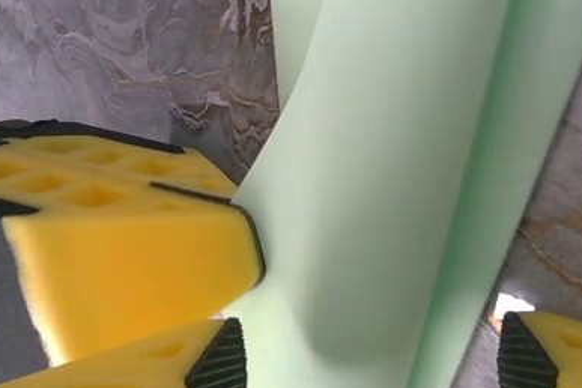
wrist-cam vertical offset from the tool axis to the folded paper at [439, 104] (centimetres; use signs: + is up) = +3.5
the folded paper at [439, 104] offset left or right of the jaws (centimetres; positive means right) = +1.0
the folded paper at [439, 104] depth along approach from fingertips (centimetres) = 1.4
